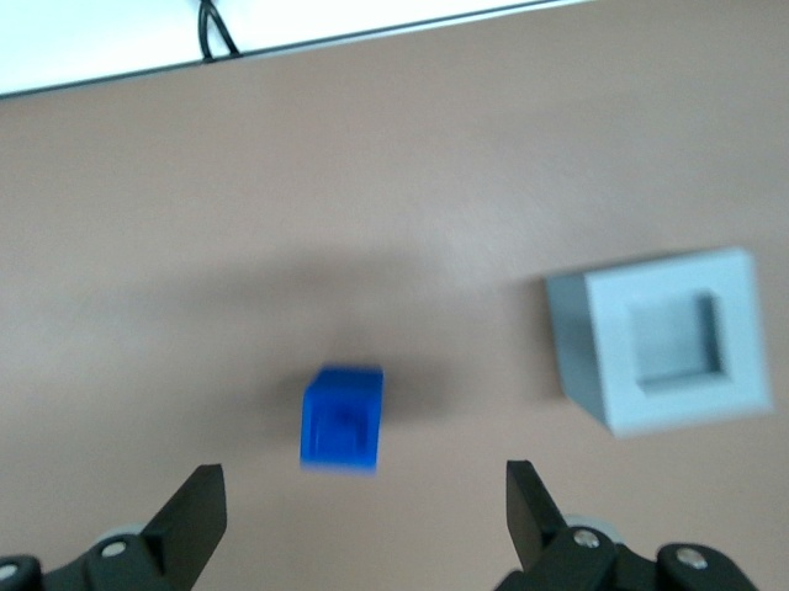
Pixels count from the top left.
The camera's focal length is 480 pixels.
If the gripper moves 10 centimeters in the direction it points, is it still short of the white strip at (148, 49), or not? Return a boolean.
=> True
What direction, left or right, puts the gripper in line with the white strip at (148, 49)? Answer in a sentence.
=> Aligning the TCP with the white strip at (148, 49) requires a shift to the left.
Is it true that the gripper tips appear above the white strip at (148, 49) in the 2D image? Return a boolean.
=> False.
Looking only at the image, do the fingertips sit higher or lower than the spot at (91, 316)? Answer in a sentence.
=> The fingertips are lower in the image.
